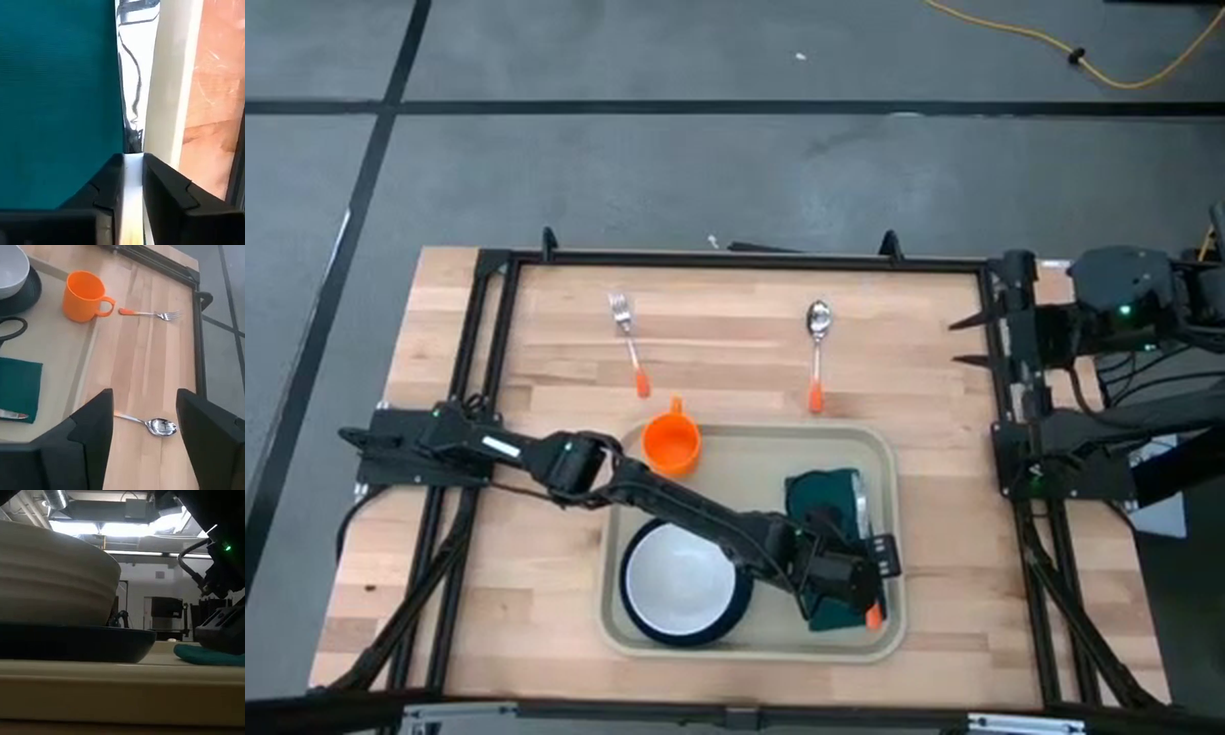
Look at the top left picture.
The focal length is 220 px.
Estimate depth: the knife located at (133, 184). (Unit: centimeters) About 9.3 cm
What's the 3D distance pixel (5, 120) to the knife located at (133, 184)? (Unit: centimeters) About 5.8 cm
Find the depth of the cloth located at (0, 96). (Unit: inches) About 3.2 in
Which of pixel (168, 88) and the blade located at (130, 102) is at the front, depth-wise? The blade located at (130, 102)
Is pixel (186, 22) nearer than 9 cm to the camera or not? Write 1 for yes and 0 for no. 0
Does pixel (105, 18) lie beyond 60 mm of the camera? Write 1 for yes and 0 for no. 1
